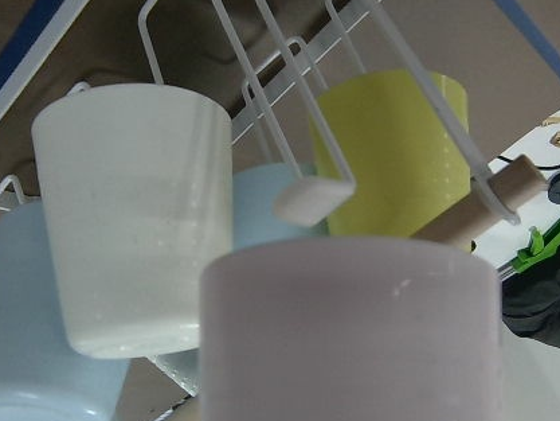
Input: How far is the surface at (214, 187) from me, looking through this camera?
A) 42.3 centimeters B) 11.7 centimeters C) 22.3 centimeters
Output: C
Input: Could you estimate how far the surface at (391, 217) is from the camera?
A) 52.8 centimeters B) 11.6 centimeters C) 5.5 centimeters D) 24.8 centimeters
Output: D
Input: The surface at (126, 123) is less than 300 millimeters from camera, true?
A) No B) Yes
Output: B
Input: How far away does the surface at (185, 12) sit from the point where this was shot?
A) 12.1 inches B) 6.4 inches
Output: A
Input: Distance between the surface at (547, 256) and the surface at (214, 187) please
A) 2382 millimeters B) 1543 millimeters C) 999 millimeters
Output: C
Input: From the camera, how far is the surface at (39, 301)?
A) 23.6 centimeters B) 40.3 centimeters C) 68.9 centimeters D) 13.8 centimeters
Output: A
